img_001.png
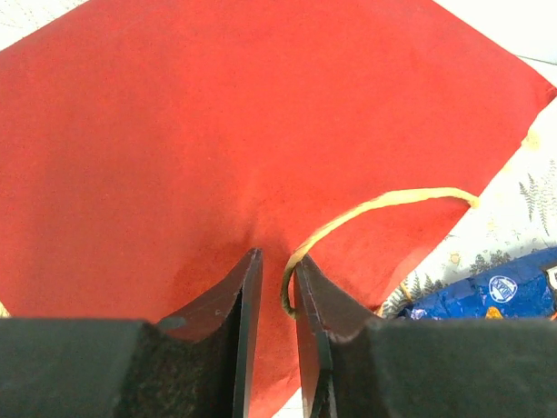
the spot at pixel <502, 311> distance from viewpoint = 34.6 centimetres
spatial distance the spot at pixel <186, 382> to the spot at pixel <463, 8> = 53.0 centimetres
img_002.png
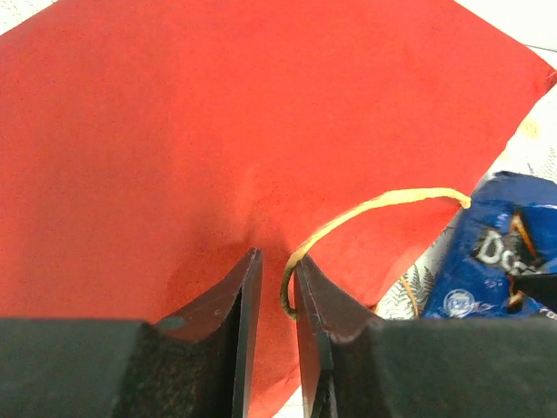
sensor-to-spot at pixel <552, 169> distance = 41.9 centimetres
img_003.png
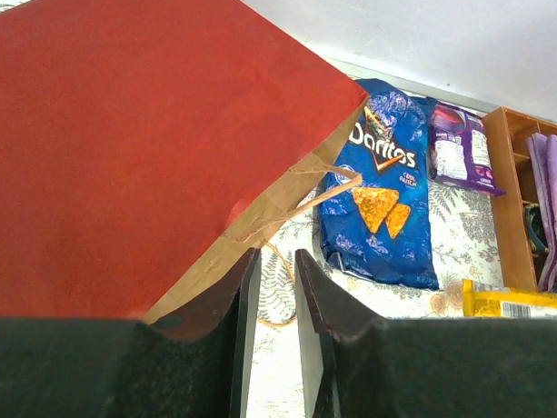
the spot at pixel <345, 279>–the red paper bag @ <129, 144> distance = 30.9 centimetres
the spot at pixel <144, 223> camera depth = 21.9 centimetres
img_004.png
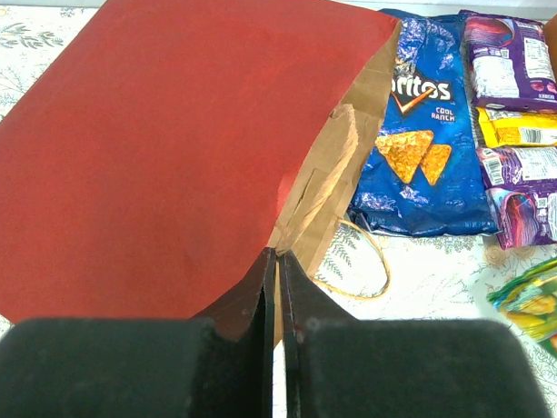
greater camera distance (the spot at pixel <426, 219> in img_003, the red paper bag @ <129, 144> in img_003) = the spot at pixel <426, 219> in img_003
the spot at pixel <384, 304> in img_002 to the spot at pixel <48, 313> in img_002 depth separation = 15.4 centimetres
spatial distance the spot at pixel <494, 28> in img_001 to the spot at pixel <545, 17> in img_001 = 5.6 centimetres
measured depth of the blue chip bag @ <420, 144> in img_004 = 42.2 centimetres
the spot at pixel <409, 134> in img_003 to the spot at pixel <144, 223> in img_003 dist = 43.0 centimetres
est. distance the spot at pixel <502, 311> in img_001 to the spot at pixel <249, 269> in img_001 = 33.7 centimetres
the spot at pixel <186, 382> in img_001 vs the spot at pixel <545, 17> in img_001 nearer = the spot at pixel <186, 382> in img_001
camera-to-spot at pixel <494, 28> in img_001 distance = 45.9 centimetres
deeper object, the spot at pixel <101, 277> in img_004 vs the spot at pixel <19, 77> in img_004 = the spot at pixel <19, 77> in img_004
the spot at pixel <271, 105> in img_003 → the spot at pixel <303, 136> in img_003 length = 3.7 centimetres
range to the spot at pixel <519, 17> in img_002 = 45.1 centimetres
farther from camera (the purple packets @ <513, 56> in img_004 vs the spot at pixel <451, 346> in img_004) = the purple packets @ <513, 56> in img_004
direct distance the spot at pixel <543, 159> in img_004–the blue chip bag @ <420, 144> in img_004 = 16.0 centimetres
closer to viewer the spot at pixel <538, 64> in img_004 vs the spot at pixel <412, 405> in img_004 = the spot at pixel <412, 405> in img_004
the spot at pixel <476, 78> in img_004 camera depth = 45.8 centimetres
